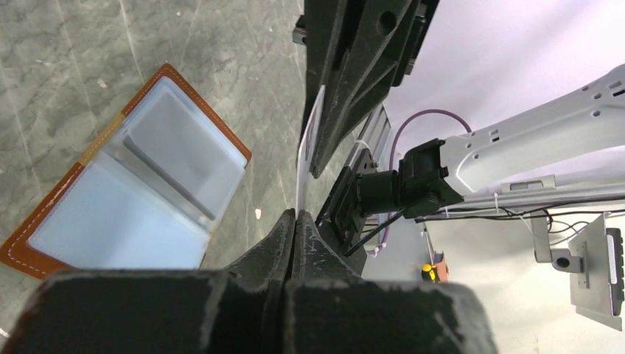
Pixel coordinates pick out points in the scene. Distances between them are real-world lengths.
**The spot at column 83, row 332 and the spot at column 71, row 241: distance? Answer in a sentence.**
distance from the spot at column 83, row 332 to the spot at column 71, row 241 is roughly 16.5 centimetres

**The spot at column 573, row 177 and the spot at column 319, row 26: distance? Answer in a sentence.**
distance from the spot at column 573, row 177 to the spot at column 319, row 26 is roughly 77.3 centimetres

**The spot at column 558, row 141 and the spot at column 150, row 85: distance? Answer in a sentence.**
distance from the spot at column 558, row 141 to the spot at column 150, row 85 is roughly 37.4 centimetres

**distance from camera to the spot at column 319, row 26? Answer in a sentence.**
The range from the camera to the spot at column 319, row 26 is 14.6 centimetres.

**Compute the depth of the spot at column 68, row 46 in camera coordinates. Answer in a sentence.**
Along the camera's viewing axis, the spot at column 68, row 46 is 18.3 centimetres out.

